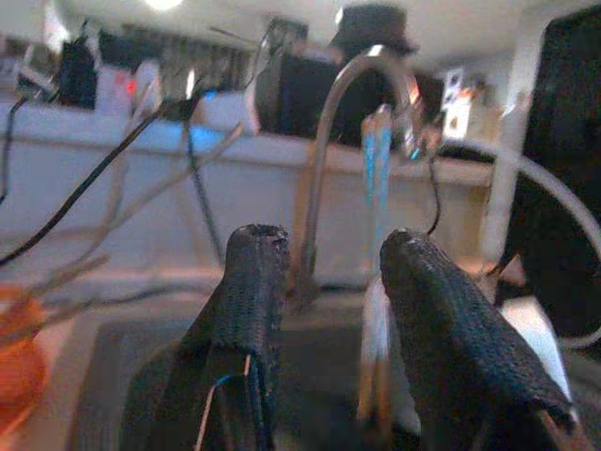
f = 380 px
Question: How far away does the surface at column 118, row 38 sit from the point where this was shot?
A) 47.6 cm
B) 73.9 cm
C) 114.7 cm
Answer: A

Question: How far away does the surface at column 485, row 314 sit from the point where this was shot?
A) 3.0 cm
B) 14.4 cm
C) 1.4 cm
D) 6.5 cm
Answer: D

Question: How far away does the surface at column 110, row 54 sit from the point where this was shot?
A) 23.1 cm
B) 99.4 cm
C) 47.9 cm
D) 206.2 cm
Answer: C

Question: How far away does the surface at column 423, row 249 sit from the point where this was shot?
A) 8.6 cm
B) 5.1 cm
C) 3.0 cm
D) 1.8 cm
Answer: A

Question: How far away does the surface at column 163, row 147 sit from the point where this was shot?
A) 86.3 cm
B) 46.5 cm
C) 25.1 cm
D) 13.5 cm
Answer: B

